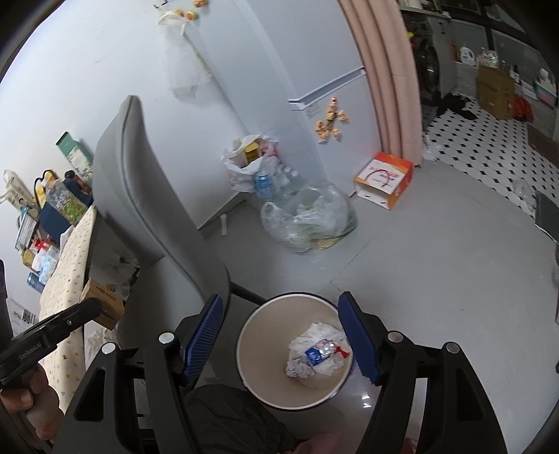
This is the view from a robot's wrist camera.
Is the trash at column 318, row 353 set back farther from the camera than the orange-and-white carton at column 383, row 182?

No.

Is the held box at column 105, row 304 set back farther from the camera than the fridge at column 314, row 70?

No.

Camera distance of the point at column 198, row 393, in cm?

30.9 centimetres.

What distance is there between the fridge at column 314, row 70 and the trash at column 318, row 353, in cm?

90.5 centimetres.

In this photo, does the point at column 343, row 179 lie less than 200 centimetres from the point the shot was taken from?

Yes.

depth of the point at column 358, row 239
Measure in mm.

899 millimetres.

